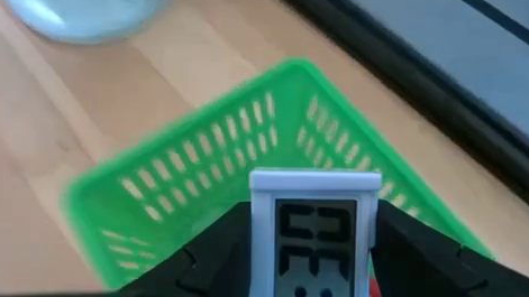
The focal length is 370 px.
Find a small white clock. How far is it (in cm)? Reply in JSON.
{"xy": [312, 204], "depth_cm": 9.0}
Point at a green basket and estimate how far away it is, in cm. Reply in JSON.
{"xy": [285, 123], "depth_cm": 18.0}
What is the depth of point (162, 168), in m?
0.154
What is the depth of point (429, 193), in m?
0.136
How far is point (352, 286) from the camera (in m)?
0.091
